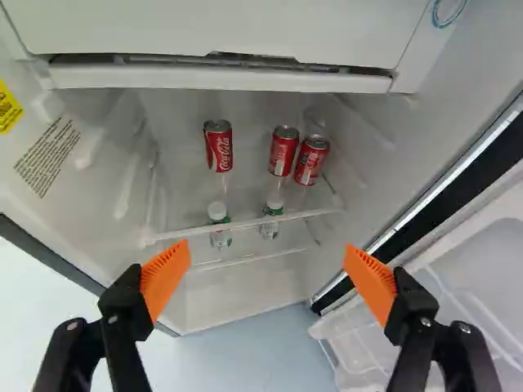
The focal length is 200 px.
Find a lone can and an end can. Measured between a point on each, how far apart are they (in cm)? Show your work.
Lone can: pixel (220, 147), depth: about 40.2 cm
End can: pixel (311, 161), depth: about 40.6 cm
Offset in the image plane: about 19.1 cm
Depth offset = 40.6 - 40.2 = 0.4 cm
Total distance = sqrt(offset in the image plane^2 + depth offset^2) = sqrt(19.1^2 + 0.4^2) = 19.1 cm
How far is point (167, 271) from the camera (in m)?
0.139
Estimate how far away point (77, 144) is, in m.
0.190
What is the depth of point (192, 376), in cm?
49.2
